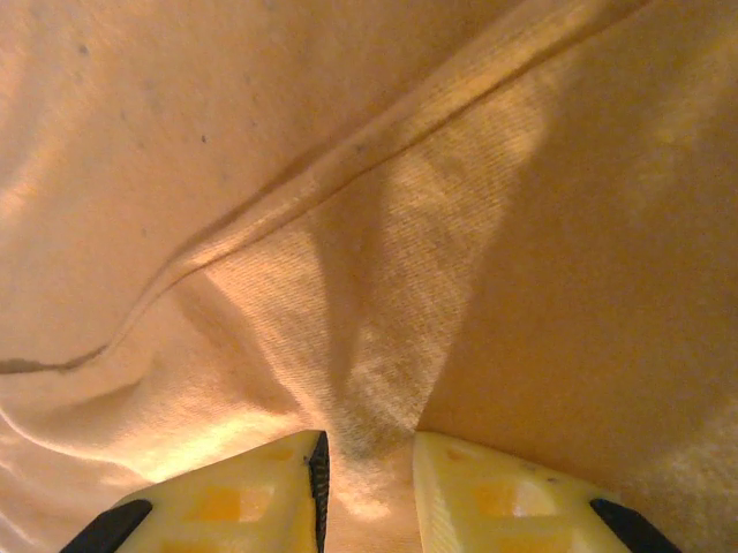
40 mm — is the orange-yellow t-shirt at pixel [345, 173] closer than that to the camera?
no

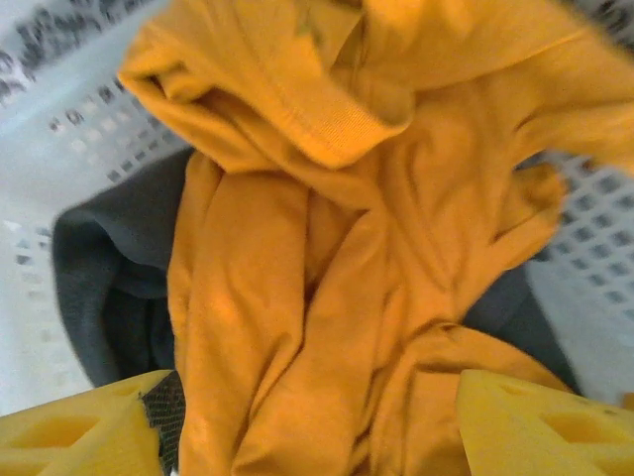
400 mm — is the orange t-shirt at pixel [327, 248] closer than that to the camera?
yes

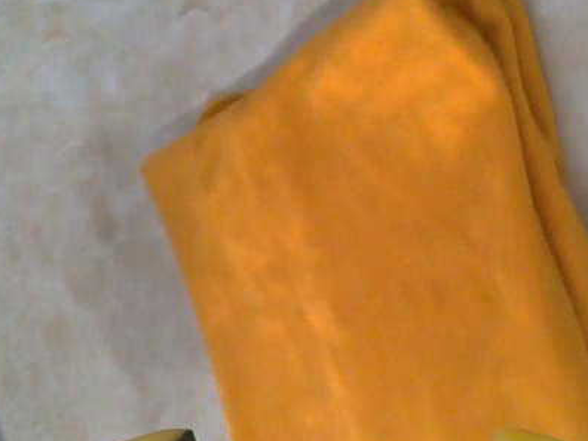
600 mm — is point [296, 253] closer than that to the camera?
yes

